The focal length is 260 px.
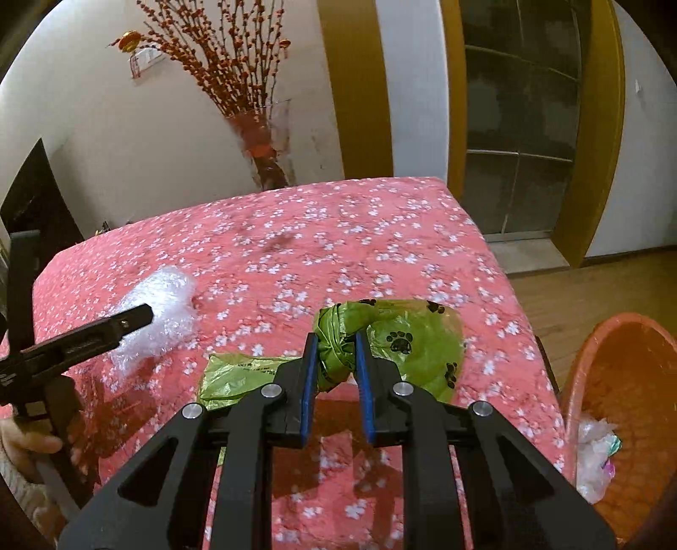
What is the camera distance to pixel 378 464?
117 mm

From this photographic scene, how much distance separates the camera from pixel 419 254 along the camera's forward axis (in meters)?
0.24

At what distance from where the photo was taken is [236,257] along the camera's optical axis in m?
0.28

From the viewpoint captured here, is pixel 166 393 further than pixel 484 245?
No

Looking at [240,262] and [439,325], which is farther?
[240,262]

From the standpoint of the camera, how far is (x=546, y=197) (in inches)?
43.66

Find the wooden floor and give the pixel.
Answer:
(563, 296)

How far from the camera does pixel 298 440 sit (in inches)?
2.43

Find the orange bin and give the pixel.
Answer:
(626, 381)

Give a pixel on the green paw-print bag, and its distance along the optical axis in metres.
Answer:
[394, 343], 0.122 metres

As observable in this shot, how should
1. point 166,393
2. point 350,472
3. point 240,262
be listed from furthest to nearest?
point 240,262 → point 166,393 → point 350,472

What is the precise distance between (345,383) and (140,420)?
0.17m

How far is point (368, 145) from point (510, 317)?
2.326 feet

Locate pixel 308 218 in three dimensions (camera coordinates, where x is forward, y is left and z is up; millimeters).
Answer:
(313, 36, 70)

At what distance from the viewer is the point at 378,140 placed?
71.9 centimetres

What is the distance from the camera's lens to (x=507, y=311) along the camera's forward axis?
17.7cm

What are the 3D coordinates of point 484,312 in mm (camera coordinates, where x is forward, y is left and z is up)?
(180, -115, -29)

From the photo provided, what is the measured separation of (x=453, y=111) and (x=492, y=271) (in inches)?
27.38

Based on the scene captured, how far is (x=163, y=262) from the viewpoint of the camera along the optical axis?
293mm

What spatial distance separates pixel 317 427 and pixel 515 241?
5.415 feet
